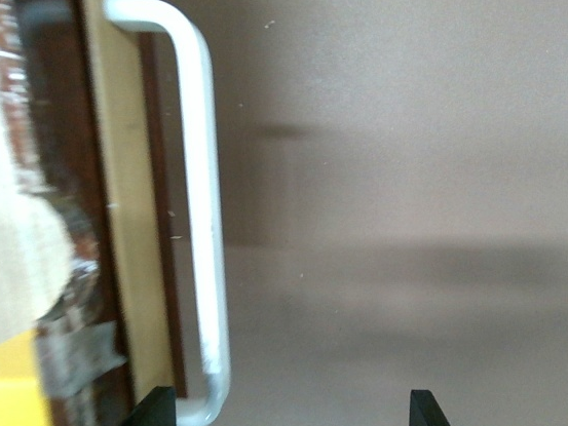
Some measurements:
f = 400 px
Say the move that gets the fingers lined up with the handle.
Answer:
left by 2 in, up by 6 in
